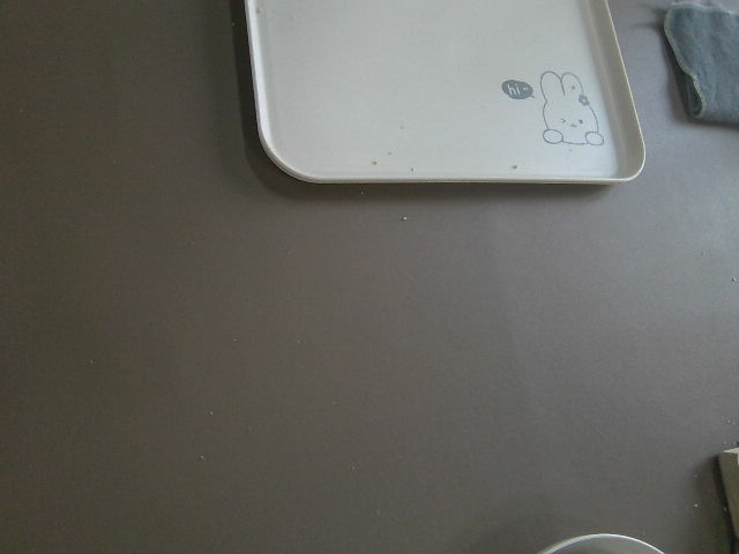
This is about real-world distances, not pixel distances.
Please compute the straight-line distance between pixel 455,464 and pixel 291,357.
11.9 centimetres

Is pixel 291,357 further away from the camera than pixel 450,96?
no

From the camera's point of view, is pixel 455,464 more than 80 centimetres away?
no

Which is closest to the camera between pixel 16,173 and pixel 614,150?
pixel 16,173

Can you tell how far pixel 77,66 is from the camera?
29.9 centimetres

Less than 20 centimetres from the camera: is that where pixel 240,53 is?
no

